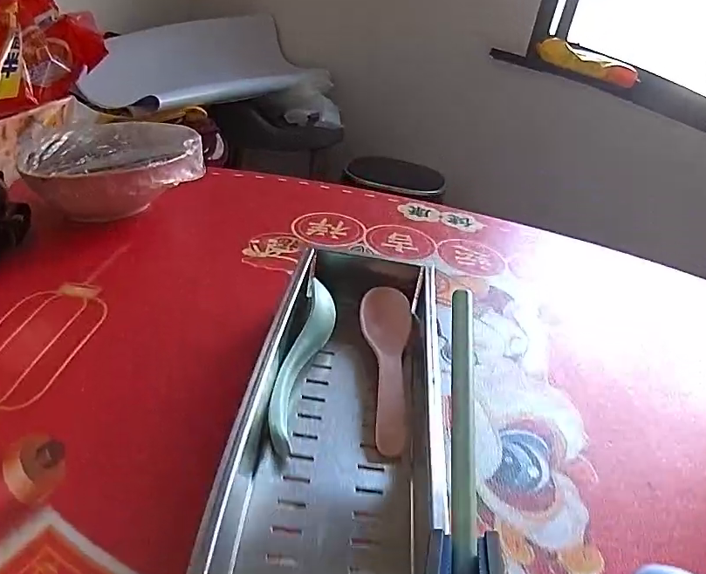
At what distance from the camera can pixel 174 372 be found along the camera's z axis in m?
0.320

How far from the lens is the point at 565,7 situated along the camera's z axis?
118.8 centimetres

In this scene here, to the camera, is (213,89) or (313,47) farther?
(313,47)

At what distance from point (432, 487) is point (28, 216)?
468 mm

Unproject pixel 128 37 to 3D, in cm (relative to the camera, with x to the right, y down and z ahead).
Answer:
(-44.3, -49.4, 89.3)

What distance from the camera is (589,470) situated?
28.2 centimetres

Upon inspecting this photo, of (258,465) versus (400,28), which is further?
(400,28)

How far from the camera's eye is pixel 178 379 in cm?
31.4

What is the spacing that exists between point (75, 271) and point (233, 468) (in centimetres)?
29.2

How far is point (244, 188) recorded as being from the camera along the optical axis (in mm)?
612

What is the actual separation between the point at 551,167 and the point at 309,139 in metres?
0.603

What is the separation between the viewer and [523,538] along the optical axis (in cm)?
23.5

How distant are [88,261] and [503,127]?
107.7cm

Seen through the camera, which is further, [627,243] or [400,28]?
[627,243]

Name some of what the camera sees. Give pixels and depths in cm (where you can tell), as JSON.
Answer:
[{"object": "covered bowl", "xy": [108, 163], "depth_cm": 46.0}, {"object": "steel tray", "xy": [257, 429]}, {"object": "green spoon", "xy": [314, 328], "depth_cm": 33.5}, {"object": "pink spoon", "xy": [387, 368], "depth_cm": 31.3}, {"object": "green chopstick", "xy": [463, 420]}]

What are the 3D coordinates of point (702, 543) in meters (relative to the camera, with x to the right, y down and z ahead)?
(0.199, 0.141, 0.235)

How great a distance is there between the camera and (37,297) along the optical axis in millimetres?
377

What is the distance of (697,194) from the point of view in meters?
1.221
